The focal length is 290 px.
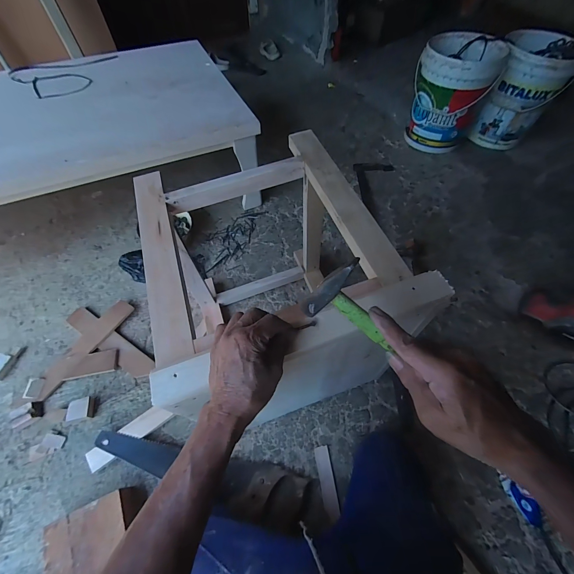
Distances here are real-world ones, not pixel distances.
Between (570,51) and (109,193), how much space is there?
5.882 ft

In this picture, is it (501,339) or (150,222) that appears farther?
(501,339)

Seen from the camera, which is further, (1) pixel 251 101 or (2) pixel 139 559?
(1) pixel 251 101

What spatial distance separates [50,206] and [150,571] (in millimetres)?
1378

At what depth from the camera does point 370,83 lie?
66.59 inches

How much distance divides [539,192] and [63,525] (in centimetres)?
192.8

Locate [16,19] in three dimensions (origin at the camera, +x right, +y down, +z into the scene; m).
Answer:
(-1.245, -1.231, 1.346)

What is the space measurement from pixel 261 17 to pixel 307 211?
2.298 m

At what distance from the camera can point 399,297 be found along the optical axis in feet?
1.327

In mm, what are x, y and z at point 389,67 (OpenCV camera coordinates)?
(633, -1348, 1801)

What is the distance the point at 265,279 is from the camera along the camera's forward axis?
3.164 feet

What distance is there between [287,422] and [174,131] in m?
0.906

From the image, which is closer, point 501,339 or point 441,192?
point 501,339

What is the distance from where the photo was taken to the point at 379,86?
5.490ft

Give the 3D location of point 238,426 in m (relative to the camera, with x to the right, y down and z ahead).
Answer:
(-0.050, 0.142, 0.297)

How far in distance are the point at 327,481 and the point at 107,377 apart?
0.654 meters

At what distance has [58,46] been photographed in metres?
1.456

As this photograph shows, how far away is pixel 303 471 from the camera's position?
710mm

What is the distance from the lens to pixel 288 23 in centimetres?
193.2

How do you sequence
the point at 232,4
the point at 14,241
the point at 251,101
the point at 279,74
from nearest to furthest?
the point at 14,241 → the point at 251,101 → the point at 279,74 → the point at 232,4

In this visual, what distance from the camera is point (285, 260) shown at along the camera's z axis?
3.474ft

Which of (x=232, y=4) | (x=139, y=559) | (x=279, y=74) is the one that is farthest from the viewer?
(x=232, y=4)

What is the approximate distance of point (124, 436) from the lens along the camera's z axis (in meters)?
0.726
